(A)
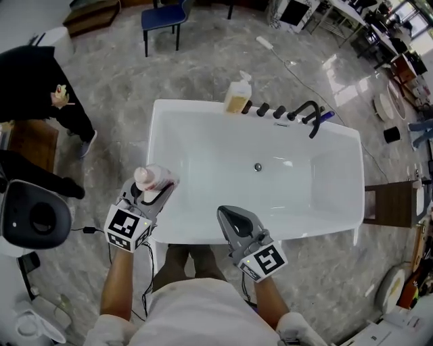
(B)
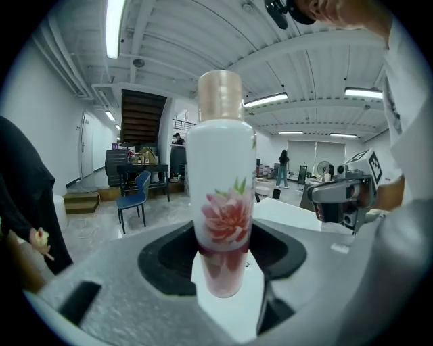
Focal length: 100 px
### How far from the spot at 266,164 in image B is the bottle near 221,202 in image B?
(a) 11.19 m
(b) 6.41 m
b

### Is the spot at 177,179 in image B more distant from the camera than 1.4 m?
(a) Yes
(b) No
a

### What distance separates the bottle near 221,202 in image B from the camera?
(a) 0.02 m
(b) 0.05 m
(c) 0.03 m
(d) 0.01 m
b

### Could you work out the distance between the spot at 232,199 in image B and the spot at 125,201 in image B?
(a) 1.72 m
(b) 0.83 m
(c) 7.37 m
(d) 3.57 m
a

